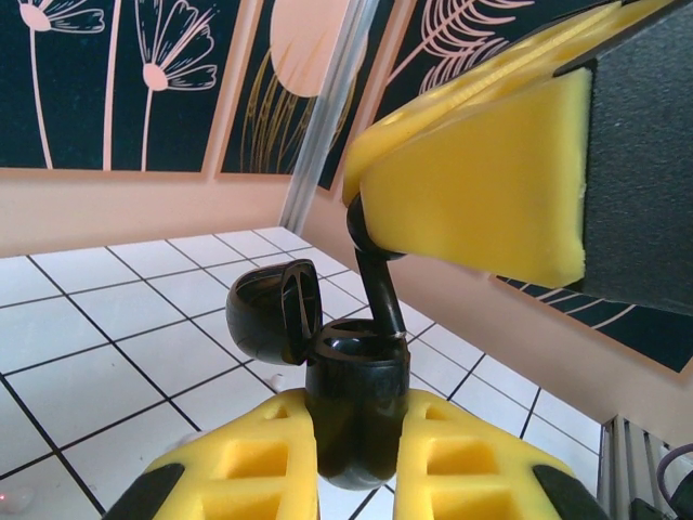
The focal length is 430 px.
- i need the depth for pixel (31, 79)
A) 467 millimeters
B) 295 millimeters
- A)
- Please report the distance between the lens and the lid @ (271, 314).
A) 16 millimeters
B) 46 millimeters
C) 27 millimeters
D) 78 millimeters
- D)
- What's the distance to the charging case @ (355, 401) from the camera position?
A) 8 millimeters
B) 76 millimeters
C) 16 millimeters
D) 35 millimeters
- B)
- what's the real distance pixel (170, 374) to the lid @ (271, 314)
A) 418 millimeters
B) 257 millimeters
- A)
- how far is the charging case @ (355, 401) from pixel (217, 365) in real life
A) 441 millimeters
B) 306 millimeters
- A)
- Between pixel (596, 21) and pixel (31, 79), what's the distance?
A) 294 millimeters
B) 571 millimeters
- B)
